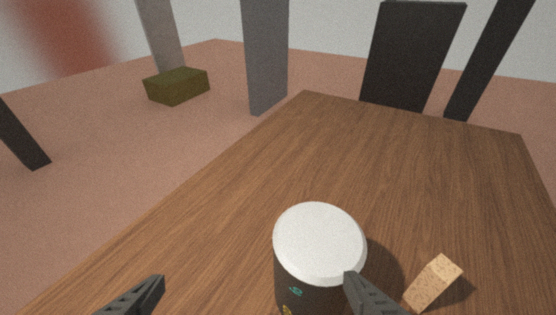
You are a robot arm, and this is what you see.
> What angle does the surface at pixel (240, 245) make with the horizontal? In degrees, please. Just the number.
0
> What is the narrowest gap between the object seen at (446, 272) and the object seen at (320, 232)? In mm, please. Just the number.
62
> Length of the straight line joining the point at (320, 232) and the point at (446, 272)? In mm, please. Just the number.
118
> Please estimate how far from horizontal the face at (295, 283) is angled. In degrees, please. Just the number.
90
